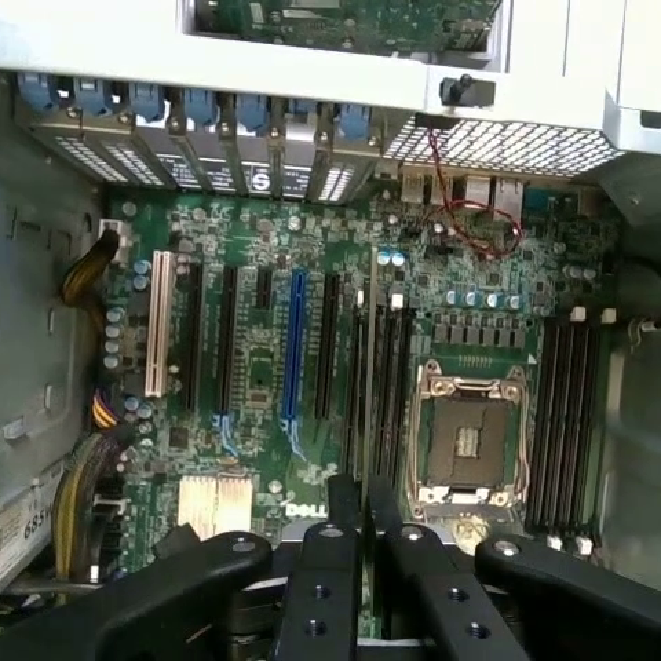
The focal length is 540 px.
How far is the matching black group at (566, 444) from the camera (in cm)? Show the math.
Physical size ~ 13.9 cm
Edge pixels: (558, 533), (578, 322)
Size in the image = sqrt((578 - 558)**2 + (533 - 322)**2) = 212 px
Distance from the camera = focal length * physical size / size in the image = 540 * 13.9 / 212 = 35.4 cm
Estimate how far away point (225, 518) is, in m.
0.336
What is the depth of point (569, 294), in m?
0.350
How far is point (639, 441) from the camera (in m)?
0.329
